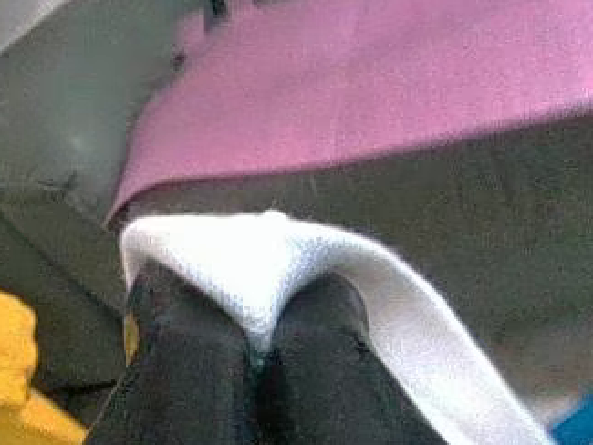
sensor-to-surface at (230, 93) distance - 35.5 in.
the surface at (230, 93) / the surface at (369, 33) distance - 6.9 in.
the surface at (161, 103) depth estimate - 38.0 in.
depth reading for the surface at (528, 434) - 5.1 in.
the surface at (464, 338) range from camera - 4.6 in.
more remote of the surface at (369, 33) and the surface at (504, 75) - The surface at (369, 33).
